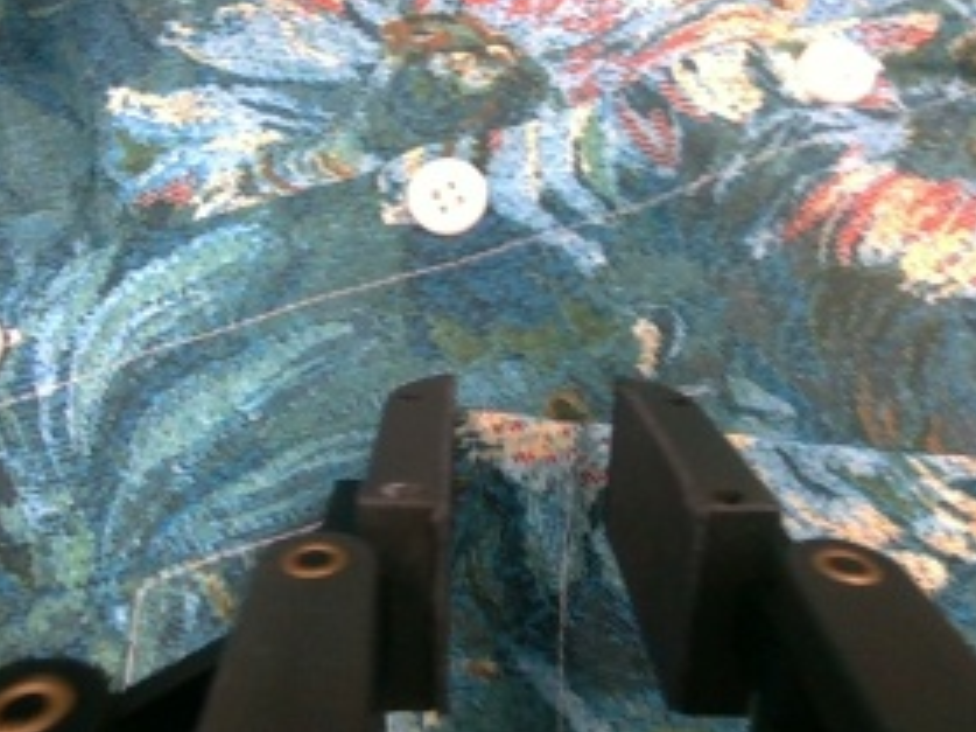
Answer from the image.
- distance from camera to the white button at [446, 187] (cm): 12
